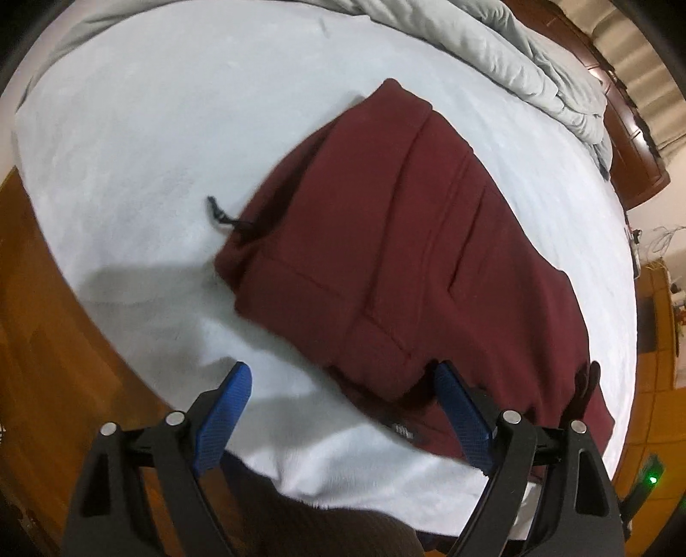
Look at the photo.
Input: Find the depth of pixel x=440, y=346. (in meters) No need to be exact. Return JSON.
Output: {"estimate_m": 0.11}
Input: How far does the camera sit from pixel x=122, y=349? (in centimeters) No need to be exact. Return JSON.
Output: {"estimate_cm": 9}
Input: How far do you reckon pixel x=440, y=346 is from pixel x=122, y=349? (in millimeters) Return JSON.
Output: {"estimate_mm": 151}
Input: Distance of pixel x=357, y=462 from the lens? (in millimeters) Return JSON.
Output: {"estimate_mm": 118}
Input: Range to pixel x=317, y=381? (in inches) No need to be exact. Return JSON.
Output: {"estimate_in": 5}
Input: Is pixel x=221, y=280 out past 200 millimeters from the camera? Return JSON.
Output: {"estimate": false}
